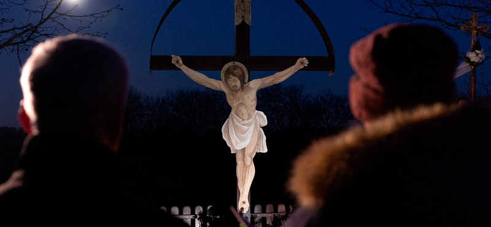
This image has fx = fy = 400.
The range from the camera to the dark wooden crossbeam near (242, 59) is 316.8 centimeters.
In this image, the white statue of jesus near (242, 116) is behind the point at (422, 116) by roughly 211.7 centimeters.
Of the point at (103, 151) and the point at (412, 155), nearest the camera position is the point at (412, 155).
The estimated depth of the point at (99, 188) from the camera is 107.3 centimeters.
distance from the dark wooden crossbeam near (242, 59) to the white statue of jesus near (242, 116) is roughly 47.1 centimeters
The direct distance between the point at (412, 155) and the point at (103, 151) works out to 79.7 centimeters.
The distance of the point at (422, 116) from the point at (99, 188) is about 84.5 centimeters.
